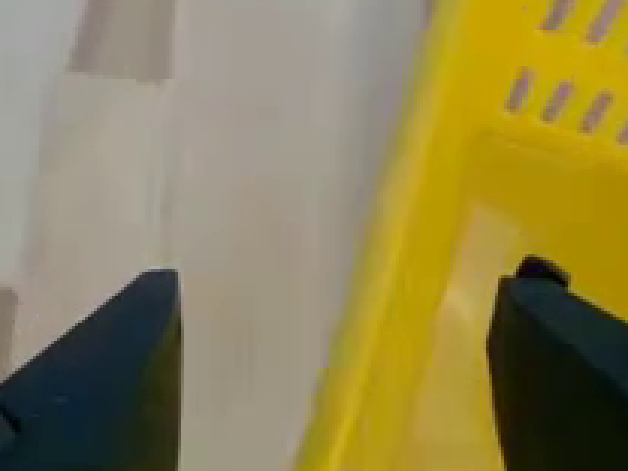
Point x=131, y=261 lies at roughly 30.1 cm from the camera.
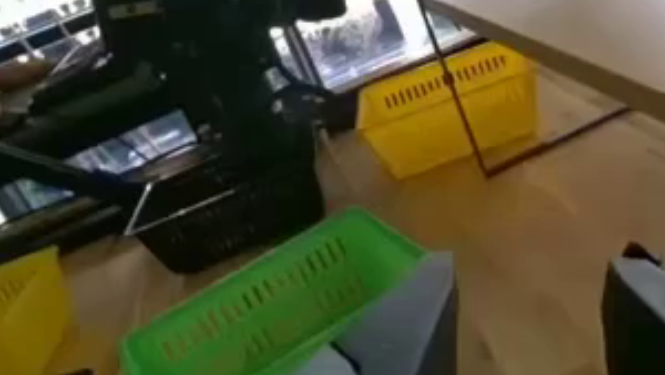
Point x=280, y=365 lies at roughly 42.8 cm from the camera.
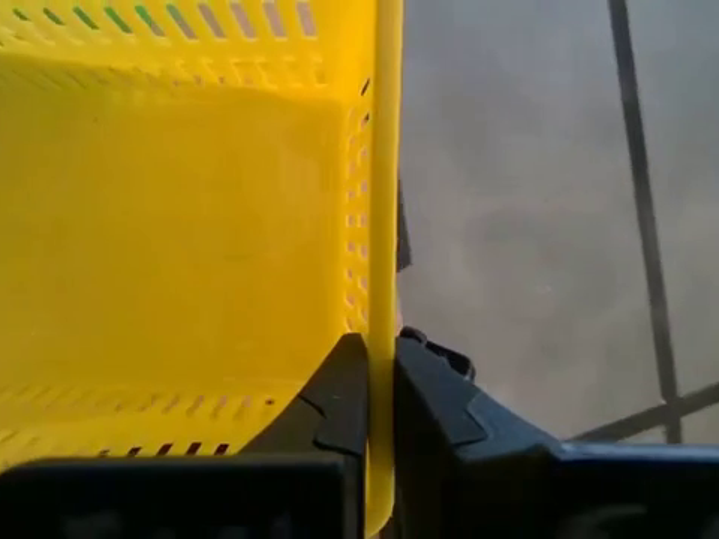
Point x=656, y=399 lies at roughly 165.3 cm from the camera.
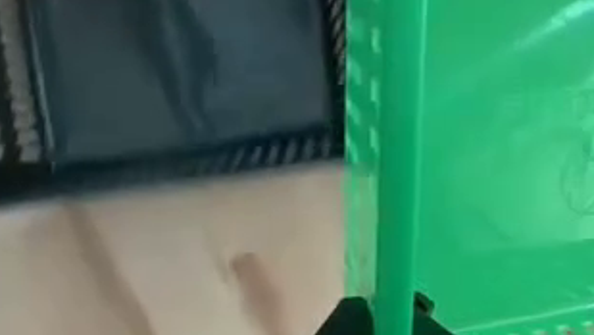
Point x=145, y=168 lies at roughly 27.2 cm from the camera.
